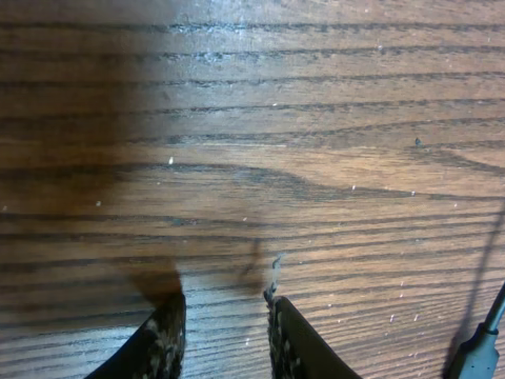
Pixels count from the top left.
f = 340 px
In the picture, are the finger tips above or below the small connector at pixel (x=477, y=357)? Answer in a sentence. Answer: The finger tips appear above the small connector at pixel (x=477, y=357) in the picture.
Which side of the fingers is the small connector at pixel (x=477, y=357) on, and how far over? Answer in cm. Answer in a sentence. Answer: I'd say 10.7 centimeters right.
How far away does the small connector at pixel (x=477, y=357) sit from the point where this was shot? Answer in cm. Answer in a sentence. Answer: The small connector at pixel (x=477, y=357) sits about 14.6 centimeters away.
